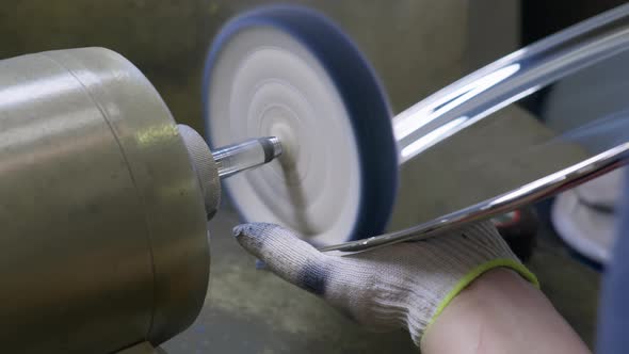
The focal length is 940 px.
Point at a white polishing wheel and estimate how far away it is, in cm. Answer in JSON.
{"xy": [306, 124], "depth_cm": 64.5}
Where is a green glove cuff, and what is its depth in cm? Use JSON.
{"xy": [479, 273], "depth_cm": 55.4}
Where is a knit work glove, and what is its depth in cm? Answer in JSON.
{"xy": [385, 273], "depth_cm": 56.6}
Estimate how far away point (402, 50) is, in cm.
82.7
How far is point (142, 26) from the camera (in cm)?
84.2
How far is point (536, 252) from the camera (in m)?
0.74
